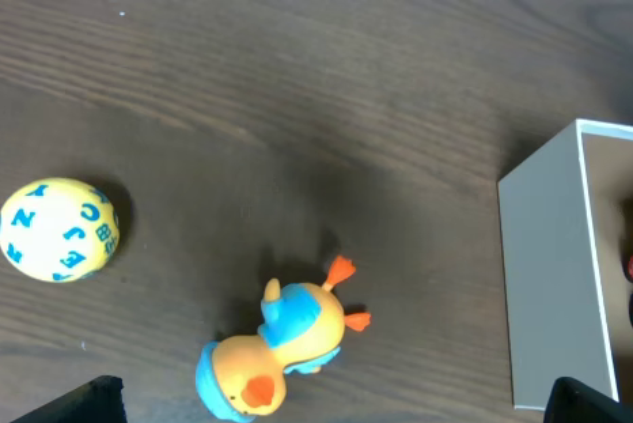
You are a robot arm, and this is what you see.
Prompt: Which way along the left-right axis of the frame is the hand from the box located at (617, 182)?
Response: left

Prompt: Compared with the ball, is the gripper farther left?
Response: No.

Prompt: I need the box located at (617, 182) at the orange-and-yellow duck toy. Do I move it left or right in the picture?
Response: left

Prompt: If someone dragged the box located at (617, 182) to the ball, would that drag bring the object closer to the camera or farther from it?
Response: closer

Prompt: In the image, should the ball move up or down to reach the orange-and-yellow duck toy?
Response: down

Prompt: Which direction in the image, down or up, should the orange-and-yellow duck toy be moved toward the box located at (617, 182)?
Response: up

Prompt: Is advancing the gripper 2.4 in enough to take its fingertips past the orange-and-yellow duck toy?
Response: No.

